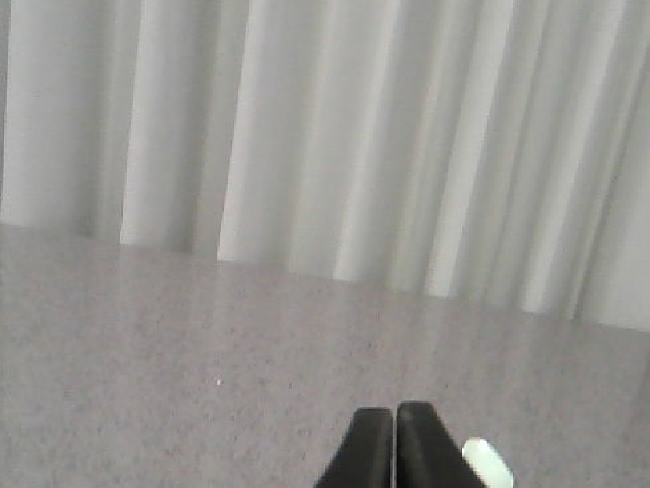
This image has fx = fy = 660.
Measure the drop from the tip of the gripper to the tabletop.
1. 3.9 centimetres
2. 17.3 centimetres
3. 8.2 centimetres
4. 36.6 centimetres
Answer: 2. 17.3 centimetres
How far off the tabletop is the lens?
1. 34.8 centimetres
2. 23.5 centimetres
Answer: 2. 23.5 centimetres
